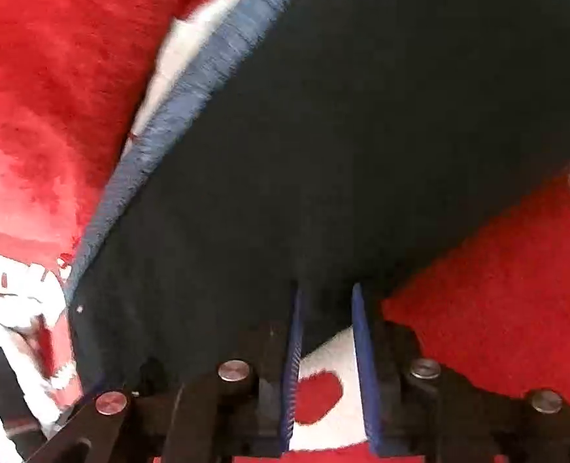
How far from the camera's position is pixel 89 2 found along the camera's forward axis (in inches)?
7.93

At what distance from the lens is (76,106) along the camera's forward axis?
10.60 inches

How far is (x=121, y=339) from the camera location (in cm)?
31.8

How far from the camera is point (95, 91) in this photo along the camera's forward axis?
0.262 meters

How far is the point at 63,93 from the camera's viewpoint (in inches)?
10.14

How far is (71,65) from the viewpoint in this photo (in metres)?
0.238

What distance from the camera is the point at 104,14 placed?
0.211 metres

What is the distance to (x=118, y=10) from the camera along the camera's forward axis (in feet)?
0.692

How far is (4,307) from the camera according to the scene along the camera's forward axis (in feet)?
2.244

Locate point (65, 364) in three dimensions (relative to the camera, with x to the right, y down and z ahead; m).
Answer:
(-0.431, 0.266, 0.672)
